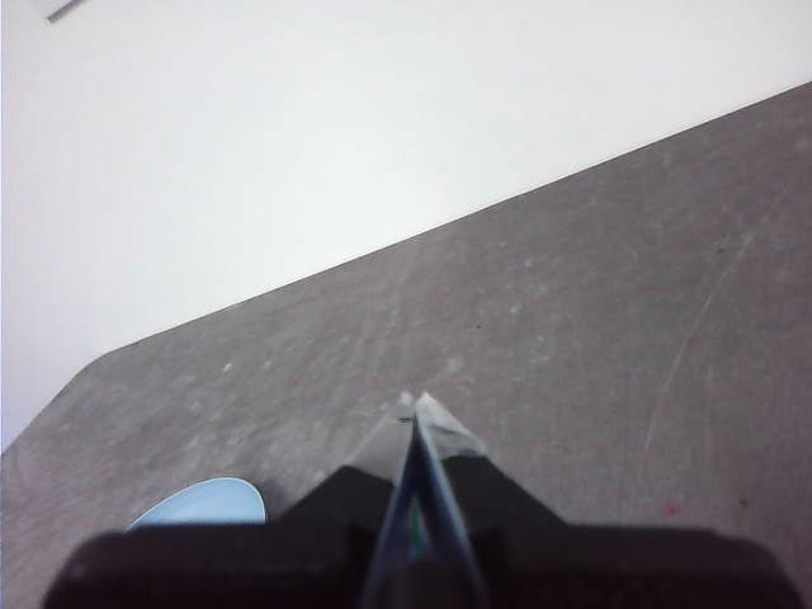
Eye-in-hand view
The plate at x=204, y=504 sits 50.7cm from the camera.
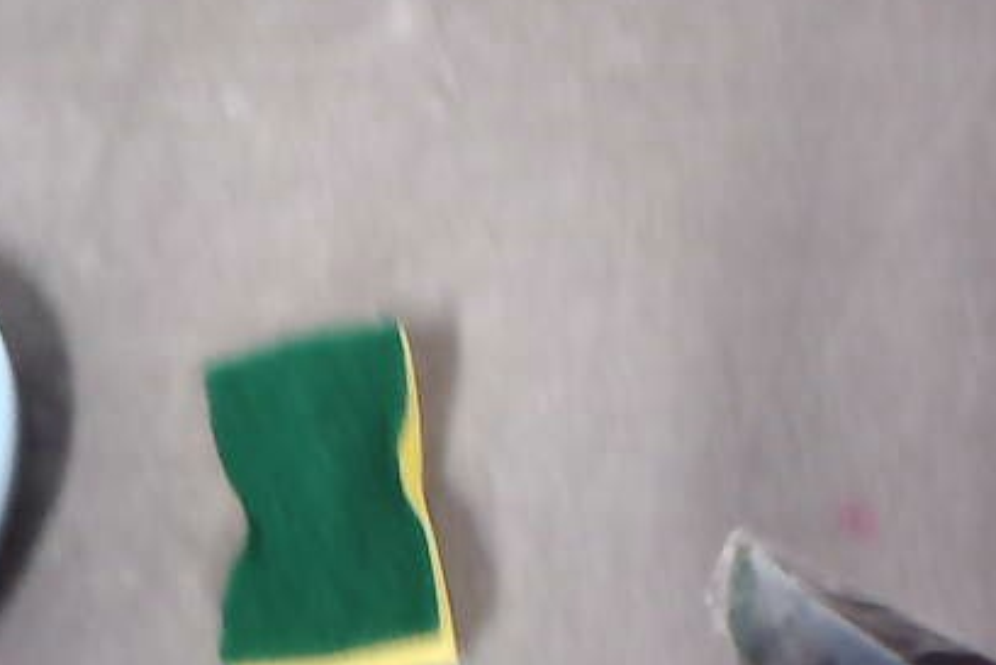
The sponge at x=329, y=505 sits 32.3cm from the camera.
